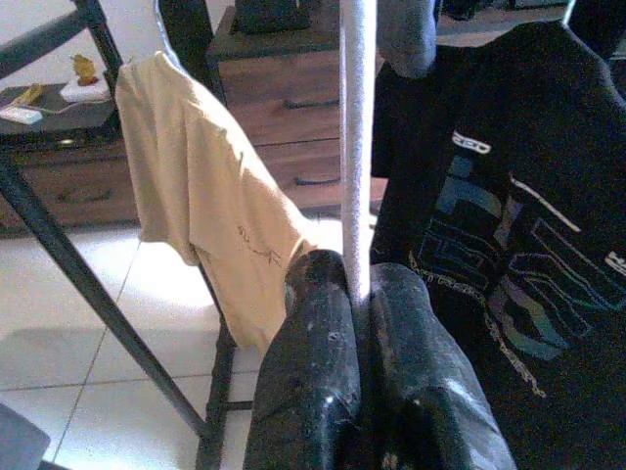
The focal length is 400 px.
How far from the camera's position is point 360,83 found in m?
0.069

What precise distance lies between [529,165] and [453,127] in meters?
0.085

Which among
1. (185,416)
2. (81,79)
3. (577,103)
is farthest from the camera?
(81,79)

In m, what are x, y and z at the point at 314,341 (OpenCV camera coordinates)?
(-0.001, 0.017, 0.065)

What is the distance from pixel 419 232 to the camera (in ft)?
1.593

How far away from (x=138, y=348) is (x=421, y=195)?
1.383 ft

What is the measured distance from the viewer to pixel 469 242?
43.6cm

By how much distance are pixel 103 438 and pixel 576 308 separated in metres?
0.899

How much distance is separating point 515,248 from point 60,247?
1.495 ft

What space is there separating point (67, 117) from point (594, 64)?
112.3 centimetres

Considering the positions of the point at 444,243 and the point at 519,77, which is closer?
the point at 519,77

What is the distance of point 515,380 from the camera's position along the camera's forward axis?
1.443 feet

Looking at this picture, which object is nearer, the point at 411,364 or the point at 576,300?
the point at 411,364

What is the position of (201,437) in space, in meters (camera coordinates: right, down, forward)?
(-0.226, 0.393, 0.780)

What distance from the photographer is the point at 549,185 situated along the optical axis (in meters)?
0.325

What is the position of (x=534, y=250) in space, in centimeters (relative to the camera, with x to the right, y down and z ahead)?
(19.5, 1.3, 36.1)

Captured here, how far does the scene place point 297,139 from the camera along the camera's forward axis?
93.7 cm

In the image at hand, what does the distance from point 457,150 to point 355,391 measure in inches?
14.74

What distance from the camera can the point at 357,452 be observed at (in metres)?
0.060

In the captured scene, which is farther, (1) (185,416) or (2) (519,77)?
(1) (185,416)

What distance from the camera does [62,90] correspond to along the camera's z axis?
43.16 inches

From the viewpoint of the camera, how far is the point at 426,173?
444 millimetres

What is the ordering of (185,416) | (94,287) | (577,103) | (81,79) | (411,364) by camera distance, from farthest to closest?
(81,79)
(185,416)
(94,287)
(577,103)
(411,364)
